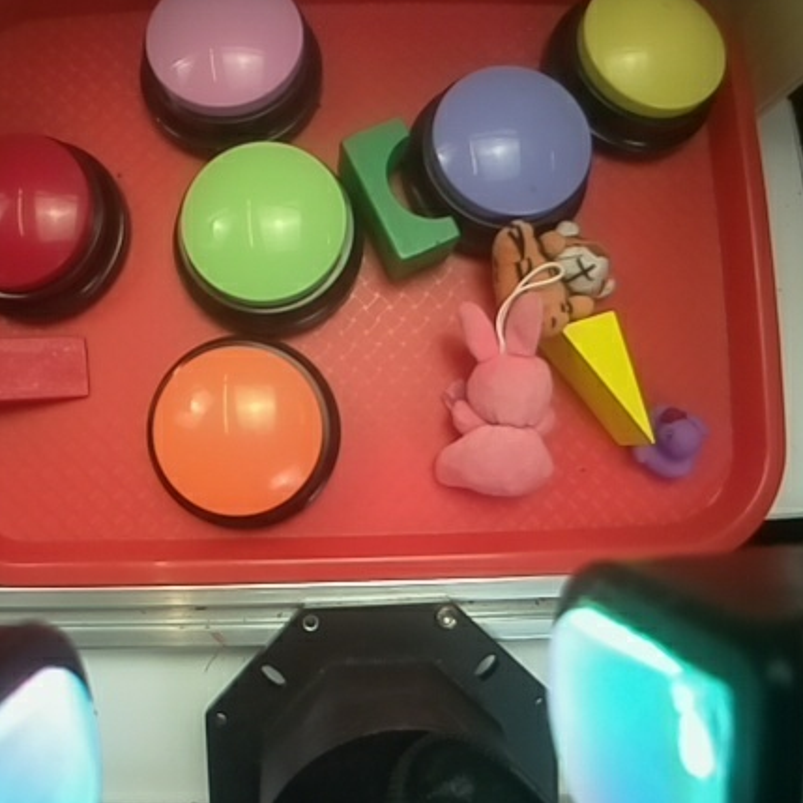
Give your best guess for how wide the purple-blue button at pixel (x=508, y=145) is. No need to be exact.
7cm
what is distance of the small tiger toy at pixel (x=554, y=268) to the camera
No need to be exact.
26cm
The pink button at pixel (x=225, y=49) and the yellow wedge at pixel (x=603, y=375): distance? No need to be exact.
22cm
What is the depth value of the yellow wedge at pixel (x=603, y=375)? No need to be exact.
26cm
